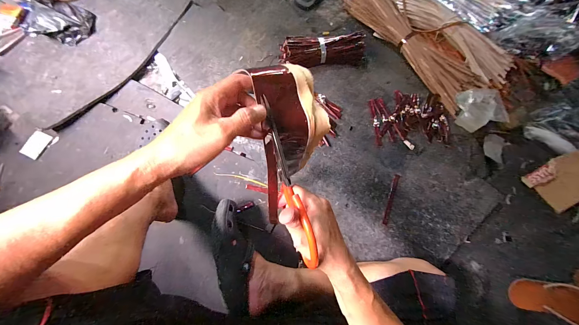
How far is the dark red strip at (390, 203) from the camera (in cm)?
65.2
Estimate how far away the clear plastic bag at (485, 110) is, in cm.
72.4
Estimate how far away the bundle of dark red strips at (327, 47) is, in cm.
74.9
